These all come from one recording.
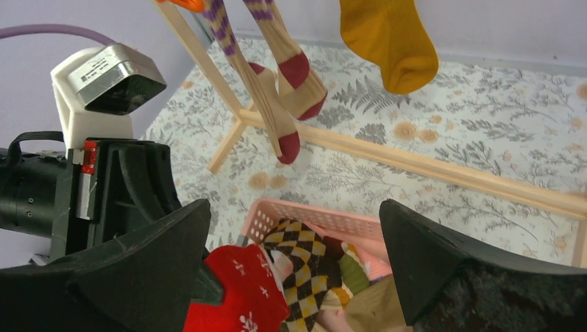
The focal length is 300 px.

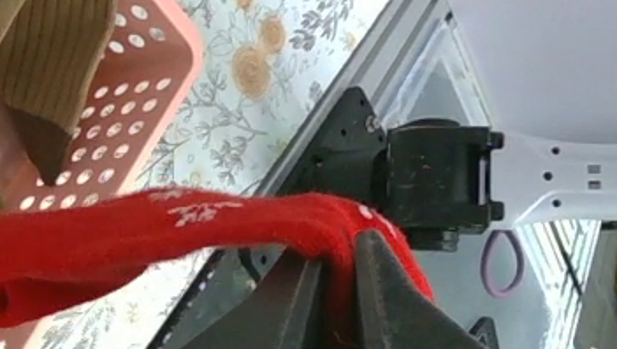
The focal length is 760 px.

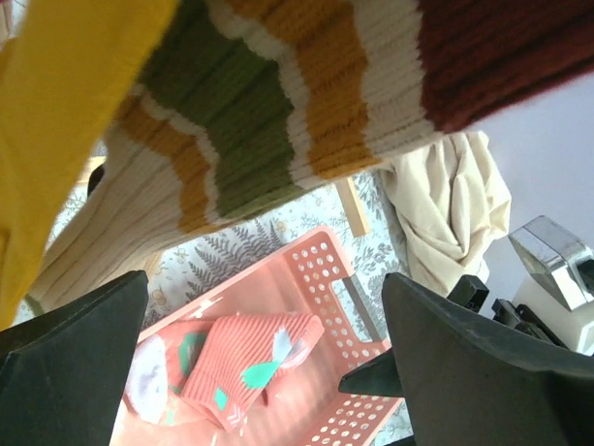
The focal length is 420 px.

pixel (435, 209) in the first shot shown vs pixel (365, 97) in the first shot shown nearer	pixel (435, 209) in the first shot shown
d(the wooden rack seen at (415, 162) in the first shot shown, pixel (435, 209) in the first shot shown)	8cm
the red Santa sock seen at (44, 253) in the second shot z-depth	14cm
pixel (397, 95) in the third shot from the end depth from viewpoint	58cm
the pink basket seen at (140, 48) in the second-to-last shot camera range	40cm
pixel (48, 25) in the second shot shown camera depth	36cm
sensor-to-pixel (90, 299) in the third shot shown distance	11cm
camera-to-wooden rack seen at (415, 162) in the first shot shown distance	47cm
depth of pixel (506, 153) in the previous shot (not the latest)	49cm
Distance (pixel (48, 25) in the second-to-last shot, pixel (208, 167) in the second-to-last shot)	17cm
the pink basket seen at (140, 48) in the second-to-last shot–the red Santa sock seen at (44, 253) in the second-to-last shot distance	27cm
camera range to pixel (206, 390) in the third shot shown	36cm
